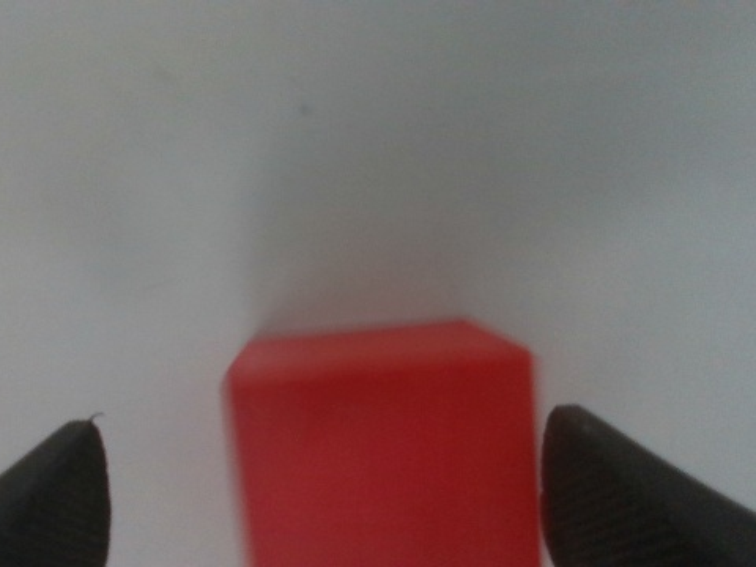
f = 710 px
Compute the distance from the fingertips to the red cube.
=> 2.3 cm
